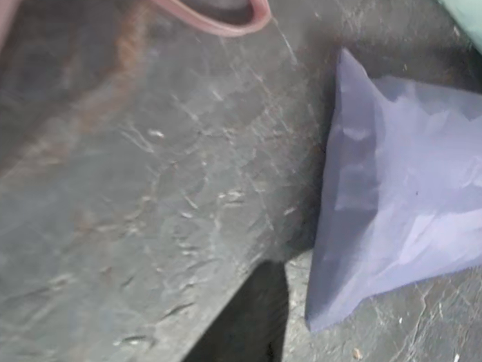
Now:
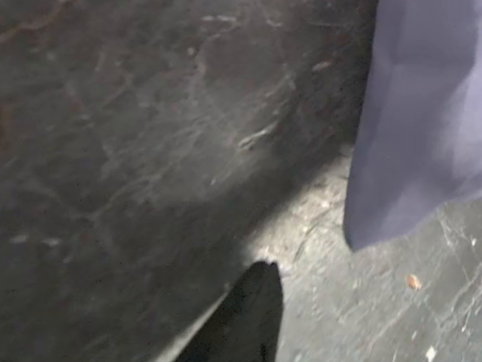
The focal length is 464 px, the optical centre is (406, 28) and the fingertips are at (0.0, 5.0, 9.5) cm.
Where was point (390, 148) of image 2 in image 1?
[331, 265]
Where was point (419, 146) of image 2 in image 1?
[347, 263]
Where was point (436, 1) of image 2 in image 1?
[355, 174]
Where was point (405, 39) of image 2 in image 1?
[339, 197]
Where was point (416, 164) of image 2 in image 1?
[346, 275]
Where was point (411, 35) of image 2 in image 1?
[342, 194]
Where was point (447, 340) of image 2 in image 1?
out of view
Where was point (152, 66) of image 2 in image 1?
[190, 229]
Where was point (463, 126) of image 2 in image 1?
[372, 249]
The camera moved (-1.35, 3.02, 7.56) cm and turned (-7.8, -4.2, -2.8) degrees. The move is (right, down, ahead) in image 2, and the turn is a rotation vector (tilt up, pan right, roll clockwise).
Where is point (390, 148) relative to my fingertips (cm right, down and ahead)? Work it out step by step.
Match in image 1: (331, 265)
Lens distortion: small, but non-square pixels can throw off triangulation
Depth ≈ 9.5 cm
Right of the camera ≈ -0.3 cm
Down from the camera ≈ 2.3 cm
Offset = (right, down, depth) - fingertips = (-0.3, 2.3, 9.5) - (0.0, 5.0, 9.5) = (-0.3, -2.7, 0.0) cm
Between the fingers? no
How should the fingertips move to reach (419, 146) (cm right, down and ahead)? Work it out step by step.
Match in image 1: (347, 263)
Lens distortion: small
With the camera's turn undone = (347, 263) rotated by (7.8, 4.2, 2.8) degrees = (374, 185)
Disparity in x = 374 - 419 = -45 px
Pixels from centre = 374 - 406 = -32 px
Depth = (focal length * move right - pixels from centre * move ahead) / disparity = (464 * (-1.35) - (-32) * 7.56) / (-45) = (-626.4 - (-241.92)) / (-45) = -384.48 / (-45) = 8.5 cm
Right of the camera ≈ 0.2 cm
Down from the camera ≈ 2.0 cm
Offset = (right, down, depth) - fingertips = (0.2, 2.0, 8.5) - (0.0, 5.0, 9.5) = (0.2, -3.0, -1.0) cm
Between the fingers? no
